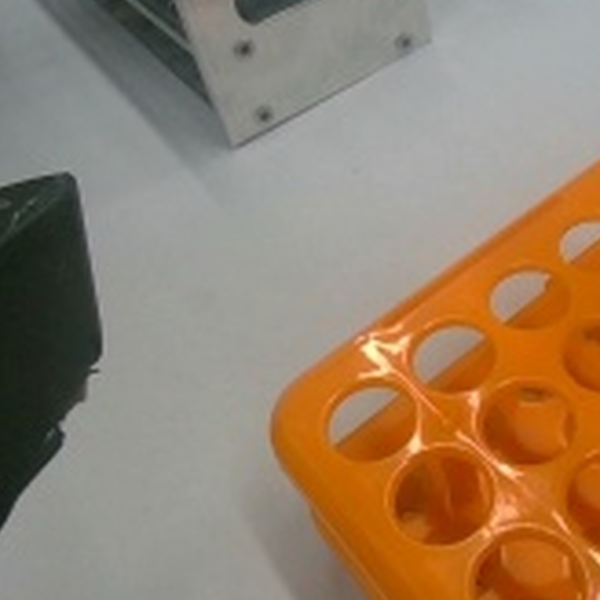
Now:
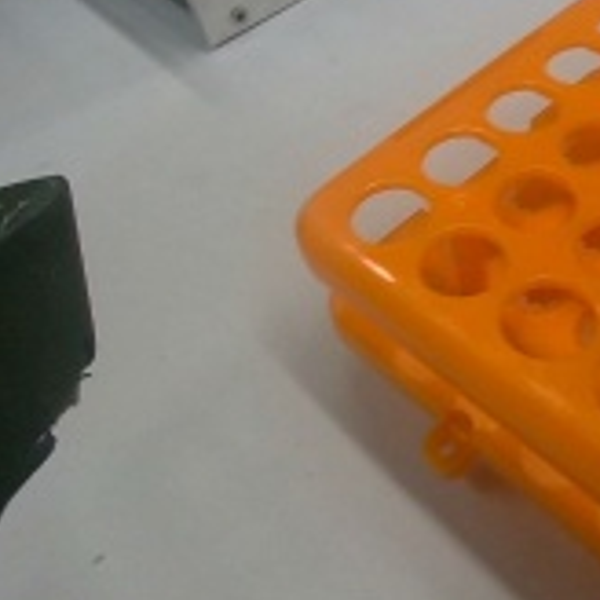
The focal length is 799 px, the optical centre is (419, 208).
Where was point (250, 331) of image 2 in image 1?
[232, 491]
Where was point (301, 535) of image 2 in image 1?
out of view
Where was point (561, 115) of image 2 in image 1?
[569, 310]
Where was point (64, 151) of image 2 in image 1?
hidden
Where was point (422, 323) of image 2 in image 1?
[388, 569]
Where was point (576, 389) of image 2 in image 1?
out of view
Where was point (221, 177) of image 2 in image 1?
[224, 301]
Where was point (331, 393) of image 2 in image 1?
[306, 578]
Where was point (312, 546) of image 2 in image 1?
out of view
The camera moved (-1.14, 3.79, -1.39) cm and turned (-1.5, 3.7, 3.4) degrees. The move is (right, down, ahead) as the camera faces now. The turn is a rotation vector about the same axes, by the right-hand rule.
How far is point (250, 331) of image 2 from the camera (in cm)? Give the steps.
In image 1: (232, 491)
Lens distortion: small
With the camera's turn undone = (232, 491) rotated by (1.5, -3.7, -3.4) degrees = (195, 484)
Disparity in y = 484 - 331 = 153 px
Pixels from centre = 484 - 208 = 276 px
Depth = (focal length * move down - pixels from centre * move ahead) / disparity = (799 * 3.79 - 276 * (-1.39)) / 153 = (3028.21 - (-383.64)) / 153 = 3411.85 / 153 = 22.3 cm
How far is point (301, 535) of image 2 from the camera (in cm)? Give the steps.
In image 1: out of view, so can't triangulate
Depth by eye ≈ 17.7 cm
